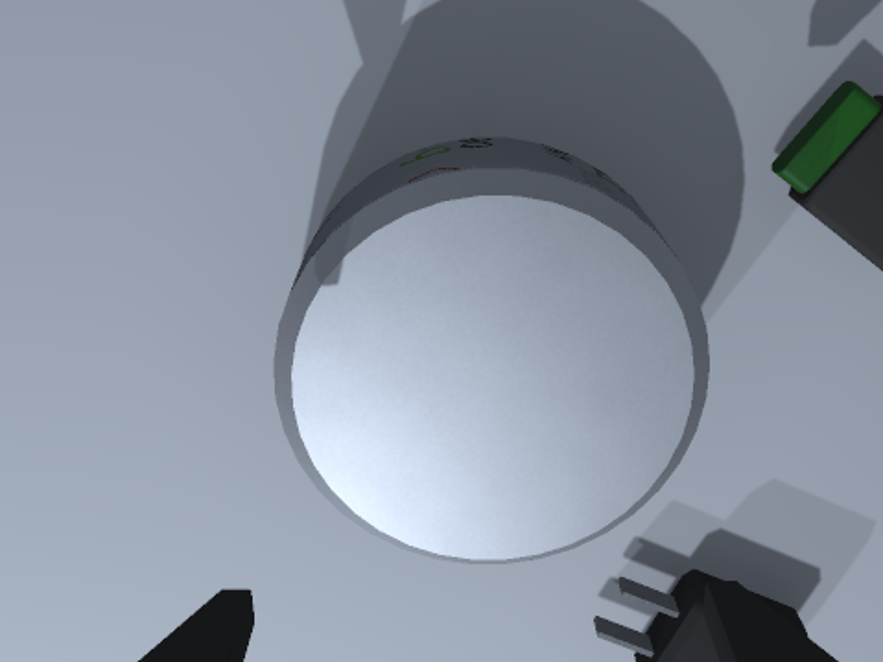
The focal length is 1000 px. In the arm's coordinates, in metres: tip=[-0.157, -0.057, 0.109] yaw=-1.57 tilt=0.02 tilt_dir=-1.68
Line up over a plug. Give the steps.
Plug: at (681, 644)
Going straight down, the gripper lands at: (469, 461)
Error right in the picture ≈ 0.050 m
Error up in the picture ≈ -0.063 m
Picture right, in the arm's axes = (cos(yaw), sin(yaw)) = (cos(-1.57), sin(-1.57)) = (0.001, -1.000)
Picture up, in the arm's axes = (-sin(yaw), cos(yaw)) = (1.000, 0.001)
Move = error right · picture right + error up · picture up = 0.050 · (0.001, -1.000) + (-0.063) · (1.000, 0.001) = (-0.063, -0.050) m
New position = tip + move = (-0.157, -0.057) + (-0.063, -0.050) = (-0.220, -0.107) m
Length of the move = √((-0.063)² + (-0.050)²) = 0.080 m
Lined up to begin with (within 0.02 m)? 0.080 ≥ 0.02, so no
